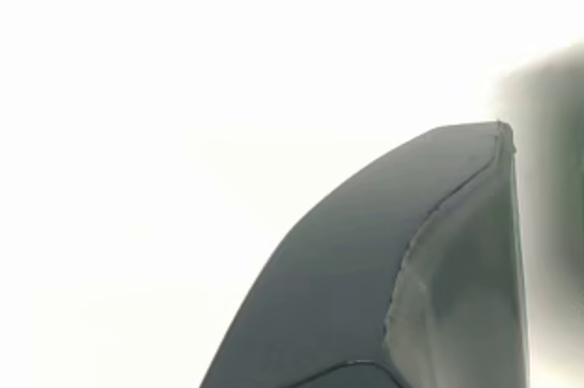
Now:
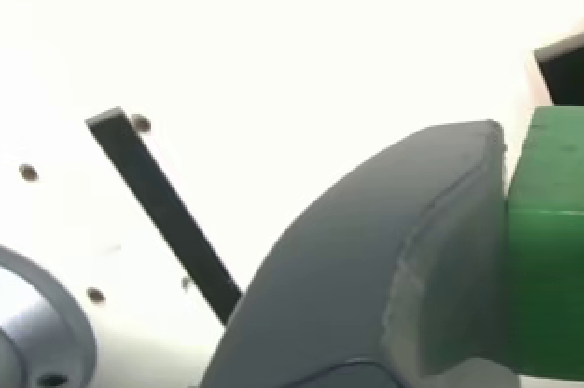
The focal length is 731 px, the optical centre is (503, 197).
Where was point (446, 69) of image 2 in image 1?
out of view
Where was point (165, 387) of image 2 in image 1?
out of view
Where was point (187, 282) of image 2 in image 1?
out of view
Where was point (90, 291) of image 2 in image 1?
out of view
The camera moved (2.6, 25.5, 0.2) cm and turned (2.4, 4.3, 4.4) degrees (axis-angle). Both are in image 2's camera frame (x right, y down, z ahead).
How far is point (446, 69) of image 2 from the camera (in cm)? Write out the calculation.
Match in image 1: out of view, so can't triangulate
Estimated depth ≈ 28.8 cm
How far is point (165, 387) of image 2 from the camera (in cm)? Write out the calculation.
Match in image 1: out of view, so can't triangulate
Estimated depth ≈ 37.8 cm
